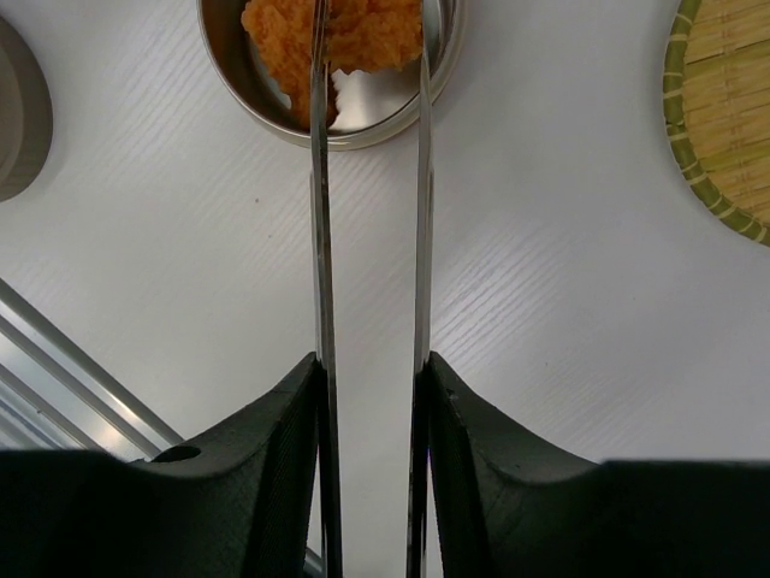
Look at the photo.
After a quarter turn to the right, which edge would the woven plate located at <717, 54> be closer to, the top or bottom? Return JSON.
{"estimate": "bottom"}
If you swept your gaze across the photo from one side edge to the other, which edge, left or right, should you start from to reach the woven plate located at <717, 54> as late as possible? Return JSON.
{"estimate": "left"}
